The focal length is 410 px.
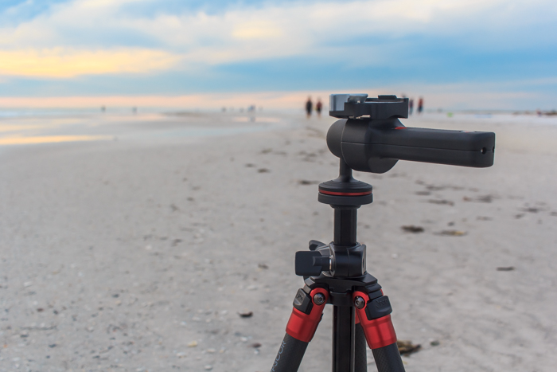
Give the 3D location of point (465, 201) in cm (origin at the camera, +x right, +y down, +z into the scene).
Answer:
(256, 22, 557)

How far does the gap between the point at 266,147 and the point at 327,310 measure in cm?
746

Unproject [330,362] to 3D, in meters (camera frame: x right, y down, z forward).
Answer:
(0.29, 0.98, 2.28)

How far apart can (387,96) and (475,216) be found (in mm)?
4197

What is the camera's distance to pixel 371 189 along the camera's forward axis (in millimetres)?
1335

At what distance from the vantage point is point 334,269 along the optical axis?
1.34 meters

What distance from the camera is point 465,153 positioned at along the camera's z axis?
104 centimetres

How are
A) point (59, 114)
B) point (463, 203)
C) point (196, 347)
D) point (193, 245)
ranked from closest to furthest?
point (196, 347), point (193, 245), point (463, 203), point (59, 114)

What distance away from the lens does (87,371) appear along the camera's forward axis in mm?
2168

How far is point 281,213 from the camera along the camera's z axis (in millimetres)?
4953

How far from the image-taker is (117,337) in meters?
2.48

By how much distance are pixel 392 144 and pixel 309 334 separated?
2.33ft

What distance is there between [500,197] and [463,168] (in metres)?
2.44

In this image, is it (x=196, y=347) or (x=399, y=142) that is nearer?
(x=399, y=142)

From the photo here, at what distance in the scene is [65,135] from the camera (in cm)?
1525

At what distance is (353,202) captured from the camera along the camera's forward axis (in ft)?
4.17

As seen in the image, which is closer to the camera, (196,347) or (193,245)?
(196,347)

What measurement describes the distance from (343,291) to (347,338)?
0.19 meters

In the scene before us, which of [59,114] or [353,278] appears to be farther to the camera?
[59,114]

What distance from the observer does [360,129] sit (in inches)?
48.1

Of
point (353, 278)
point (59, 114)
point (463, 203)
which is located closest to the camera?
point (353, 278)

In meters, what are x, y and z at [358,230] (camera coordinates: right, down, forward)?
(0.87, 0.48, 4.41)

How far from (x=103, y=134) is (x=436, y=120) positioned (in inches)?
809
